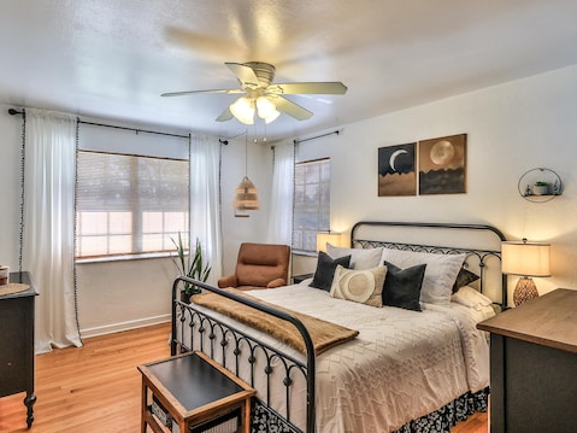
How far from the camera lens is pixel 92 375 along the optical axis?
10.3 ft

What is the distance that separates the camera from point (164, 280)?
468cm

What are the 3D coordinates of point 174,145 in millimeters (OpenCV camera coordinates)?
(-1539, -949, 4731)

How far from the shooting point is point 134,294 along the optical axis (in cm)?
443

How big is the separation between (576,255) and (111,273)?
14.9 feet

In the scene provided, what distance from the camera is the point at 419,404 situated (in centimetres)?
211

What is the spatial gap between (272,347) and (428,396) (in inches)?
38.6

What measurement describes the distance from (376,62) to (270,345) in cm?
207

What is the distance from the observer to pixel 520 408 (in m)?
1.69

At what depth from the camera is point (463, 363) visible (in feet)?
8.15

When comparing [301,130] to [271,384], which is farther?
[301,130]

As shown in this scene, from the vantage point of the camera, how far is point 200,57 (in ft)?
8.15

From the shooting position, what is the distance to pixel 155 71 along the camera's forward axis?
107 inches

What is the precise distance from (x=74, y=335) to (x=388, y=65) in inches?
161

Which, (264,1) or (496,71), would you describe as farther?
(496,71)

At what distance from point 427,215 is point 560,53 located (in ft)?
5.37

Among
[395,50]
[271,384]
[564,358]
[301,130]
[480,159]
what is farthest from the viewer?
[301,130]

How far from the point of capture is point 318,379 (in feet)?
5.77

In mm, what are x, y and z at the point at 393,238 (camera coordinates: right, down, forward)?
(1114, 234, 3953)

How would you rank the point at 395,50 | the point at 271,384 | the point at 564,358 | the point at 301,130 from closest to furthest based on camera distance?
the point at 564,358
the point at 271,384
the point at 395,50
the point at 301,130

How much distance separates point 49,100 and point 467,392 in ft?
14.3

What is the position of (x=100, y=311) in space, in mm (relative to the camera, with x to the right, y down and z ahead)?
(-2245, 1135, 4161)

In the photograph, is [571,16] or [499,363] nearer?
[499,363]
